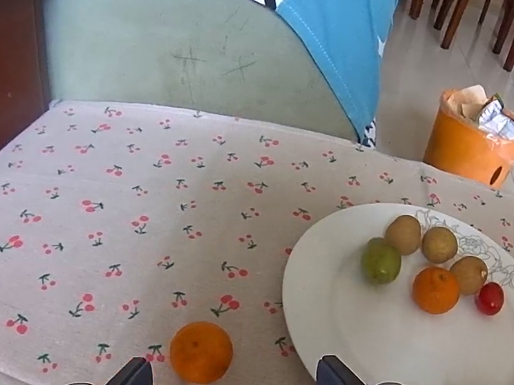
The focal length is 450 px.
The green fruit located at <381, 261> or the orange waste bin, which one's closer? green fruit
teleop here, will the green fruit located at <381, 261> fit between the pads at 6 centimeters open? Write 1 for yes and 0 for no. 1
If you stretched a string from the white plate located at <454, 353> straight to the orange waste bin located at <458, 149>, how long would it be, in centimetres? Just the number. 60.5
